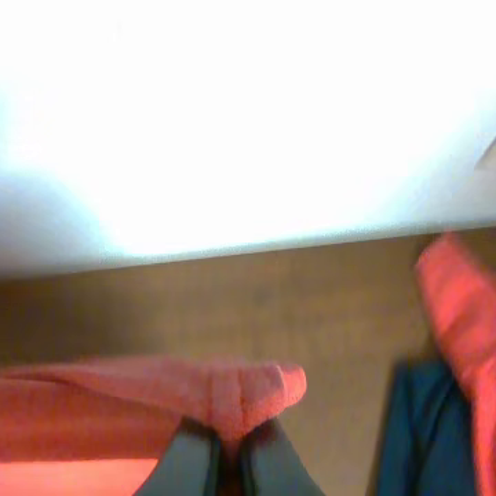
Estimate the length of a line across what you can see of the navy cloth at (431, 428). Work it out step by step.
Actual span ≈ 8.0 cm
Opposite edges: (385, 428), (470, 428)
Span in pixels = 470 - 385 = 85 px
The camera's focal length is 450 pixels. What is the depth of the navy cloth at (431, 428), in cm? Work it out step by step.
Distance from the camera = focal length * actual span / span in pixels = 450 * 8.0 / 85 = 42.4 cm
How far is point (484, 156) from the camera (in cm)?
46.5
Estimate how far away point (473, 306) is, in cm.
51.2
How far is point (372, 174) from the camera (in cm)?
47.0
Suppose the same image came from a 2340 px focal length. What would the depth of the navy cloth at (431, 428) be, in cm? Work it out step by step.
Distance from the camera = focal length * actual span / span in pixels = 2340 * 8.0 / 85 = 220.2 cm
